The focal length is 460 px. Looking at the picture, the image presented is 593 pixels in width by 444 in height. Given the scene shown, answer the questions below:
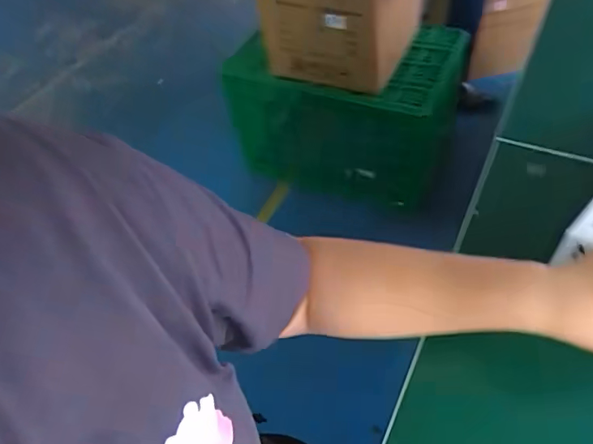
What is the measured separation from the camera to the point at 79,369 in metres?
0.193

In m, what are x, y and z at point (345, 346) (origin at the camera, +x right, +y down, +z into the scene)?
(0.058, 0.144, 0.525)

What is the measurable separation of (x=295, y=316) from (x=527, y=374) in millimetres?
260

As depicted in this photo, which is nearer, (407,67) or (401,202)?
(407,67)

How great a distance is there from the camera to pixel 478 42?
170.2 cm

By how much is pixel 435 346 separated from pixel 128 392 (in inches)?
14.24

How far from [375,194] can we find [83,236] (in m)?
1.395

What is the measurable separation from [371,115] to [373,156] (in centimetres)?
16.7

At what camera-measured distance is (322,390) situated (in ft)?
1.791

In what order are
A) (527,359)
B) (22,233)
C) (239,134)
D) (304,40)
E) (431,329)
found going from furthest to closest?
(239,134), (304,40), (527,359), (431,329), (22,233)

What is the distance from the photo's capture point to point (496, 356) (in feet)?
1.511

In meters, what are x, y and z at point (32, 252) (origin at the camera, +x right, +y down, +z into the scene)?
(-0.103, 0.012, 0.196)

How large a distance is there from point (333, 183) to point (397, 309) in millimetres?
1247

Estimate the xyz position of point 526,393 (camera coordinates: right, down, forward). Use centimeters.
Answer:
(23.7, 17.6, 44.1)

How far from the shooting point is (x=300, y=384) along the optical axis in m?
0.551

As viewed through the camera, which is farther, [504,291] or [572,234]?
[572,234]

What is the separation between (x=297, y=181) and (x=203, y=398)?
1450 millimetres

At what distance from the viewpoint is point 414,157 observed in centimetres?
140.3

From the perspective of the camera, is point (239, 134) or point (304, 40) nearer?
point (304, 40)

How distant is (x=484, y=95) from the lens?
1.728 meters

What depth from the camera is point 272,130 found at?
1.585 metres

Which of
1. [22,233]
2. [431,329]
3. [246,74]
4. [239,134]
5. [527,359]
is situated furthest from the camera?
[239,134]

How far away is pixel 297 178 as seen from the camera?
1.654 metres
